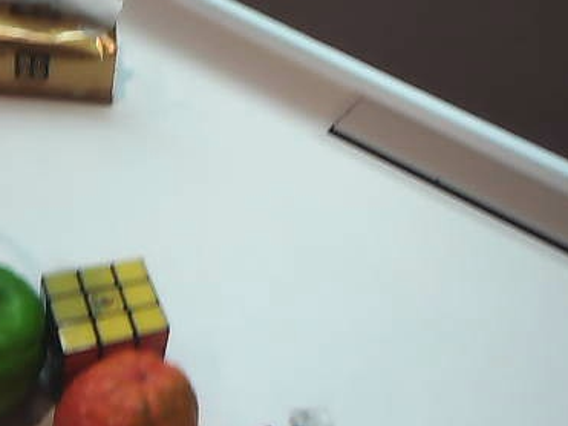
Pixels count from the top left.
Depth of the spot at pixel (182, 377) from the viewer (centimeters)? Just the number.
Answer: 37.3
Does the spot at pixel (57, 308) lie farther from the camera than the spot at pixel (62, 178)?
Answer: no
In the actual world, the spot at pixel (317, 129) is how far from the spot at pixel (182, 377) (centimeters)? Just the number.
Answer: 37.4
Depth order question: does the spot at pixel (489, 195) come after the spot at pixel (397, 365) going away from the camera?
Answer: yes
From the camera, how far is the spot at pixel (421, 362) (centimeters)? Just the number.
Answer: 50.0
